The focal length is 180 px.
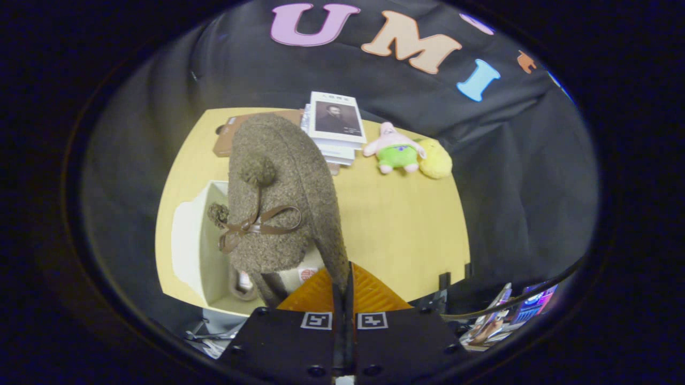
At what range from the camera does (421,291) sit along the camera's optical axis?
45.9cm

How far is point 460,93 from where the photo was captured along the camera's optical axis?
0.569m

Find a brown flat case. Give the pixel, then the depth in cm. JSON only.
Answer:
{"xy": [229, 136], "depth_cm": 41.4}

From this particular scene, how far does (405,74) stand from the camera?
1.772 ft

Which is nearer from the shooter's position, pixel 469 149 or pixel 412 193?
pixel 412 193

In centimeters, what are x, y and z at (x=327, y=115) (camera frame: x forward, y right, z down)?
(49.2, -6.2, -30.4)

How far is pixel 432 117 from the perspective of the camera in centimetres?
76.4

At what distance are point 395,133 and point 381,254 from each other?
482 millimetres

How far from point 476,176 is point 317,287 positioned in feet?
4.131

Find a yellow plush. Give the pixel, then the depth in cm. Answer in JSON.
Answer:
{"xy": [436, 158], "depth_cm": 60.7}

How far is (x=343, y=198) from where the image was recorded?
511 millimetres

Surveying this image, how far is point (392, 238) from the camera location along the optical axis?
505 millimetres

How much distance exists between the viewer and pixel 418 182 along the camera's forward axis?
25.31 inches

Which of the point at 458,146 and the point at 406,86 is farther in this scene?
the point at 458,146

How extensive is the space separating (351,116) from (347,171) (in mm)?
215

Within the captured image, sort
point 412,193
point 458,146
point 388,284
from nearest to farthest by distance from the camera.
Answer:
point 388,284
point 412,193
point 458,146

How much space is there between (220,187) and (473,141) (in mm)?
1297

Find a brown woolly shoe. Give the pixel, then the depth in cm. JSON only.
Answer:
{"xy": [279, 198], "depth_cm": 10.3}

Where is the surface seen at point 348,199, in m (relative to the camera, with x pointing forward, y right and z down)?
(0.515, 0.005, -0.001)

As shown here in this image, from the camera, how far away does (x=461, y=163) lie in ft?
3.562

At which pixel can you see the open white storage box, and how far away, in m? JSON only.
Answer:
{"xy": [206, 241], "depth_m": 0.229}
